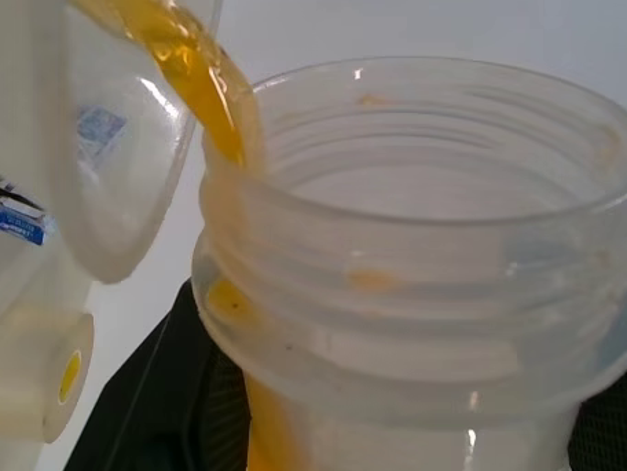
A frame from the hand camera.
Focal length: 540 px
Query: Which of the point at (270,409) and the point at (7,376) is at the front, depth-wise?
Result: point at (270,409)
Query: From where this photo was taken, how far away is the point at (208,364) in cm?
Result: 6.7
Query: Check: the point at (257,445) nearer than 5 centimeters to camera? Yes or no?
Result: no
Query: How far is the point at (208,350) from the point at (7,376) in cm?
Result: 41.3
Query: what depth is the point at (593,408) at
Measure in cm.
Result: 7.3
Query: Checking: how far is the point at (208,350) from my camera right now in cm?
Result: 6.8
Query: The point at (257,445) and the point at (593,408): distance in cm?
Result: 4.6
